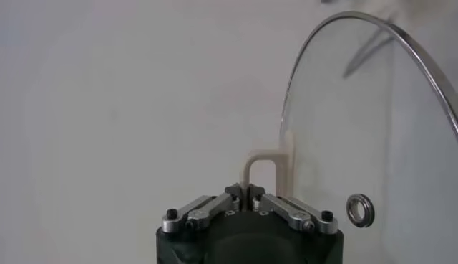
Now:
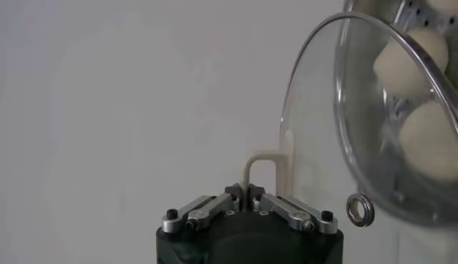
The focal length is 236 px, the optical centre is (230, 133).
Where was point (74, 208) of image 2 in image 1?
[68, 125]
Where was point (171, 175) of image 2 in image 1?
[159, 87]
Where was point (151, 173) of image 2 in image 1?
[140, 87]
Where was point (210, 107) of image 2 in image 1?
[195, 17]
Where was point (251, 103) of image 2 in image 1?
[235, 11]
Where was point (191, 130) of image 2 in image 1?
[177, 41]
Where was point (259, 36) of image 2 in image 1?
out of view
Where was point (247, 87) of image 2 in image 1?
out of view
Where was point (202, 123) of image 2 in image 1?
[188, 33]
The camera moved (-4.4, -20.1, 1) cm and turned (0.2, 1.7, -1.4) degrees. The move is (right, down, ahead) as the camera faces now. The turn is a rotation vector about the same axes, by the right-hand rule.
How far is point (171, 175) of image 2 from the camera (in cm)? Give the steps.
In image 1: (159, 87)
Lens distortion: small
Corrected for the turn = (159, 87) rotated by (-0.2, -1.7, 1.4) degrees = (152, 86)
Disparity in y = 86 - 175 = -89 px
Pixels from centre = 86 - 133 = -47 px
Depth = (focal length * move down - pixels from centre * move ahead) / disparity = (236 * (-20.1) - (-47) * 1) / (-89) = (-4743.6 - (-47)) / (-89) = -4696.6 / (-89) = 52.8 cm
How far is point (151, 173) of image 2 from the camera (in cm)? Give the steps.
In image 1: (140, 87)
Lens distortion: small
Corrected for the turn = (140, 87) rotated by (-0.2, -1.7, 1.4) degrees = (133, 85)
Disparity in y = 85 - 173 = -88 px
Pixels from centre = 85 - 133 = -48 px
Depth = (focal length * move down - pixels from centre * move ahead) / disparity = (236 * (-20.1) - (-48) * 1) / (-88) = (-4743.6 - (-48)) / (-88) = -4695.6 / (-88) = 53.4 cm
